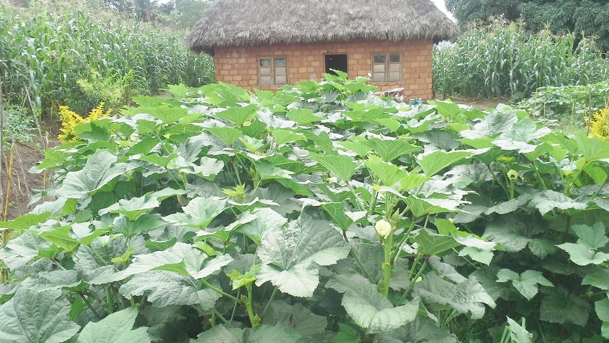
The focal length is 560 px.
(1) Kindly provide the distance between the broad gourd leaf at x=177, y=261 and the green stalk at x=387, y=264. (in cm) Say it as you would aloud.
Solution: Fifty-one centimetres
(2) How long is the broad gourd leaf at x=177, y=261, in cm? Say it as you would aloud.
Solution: Twenty-seven centimetres
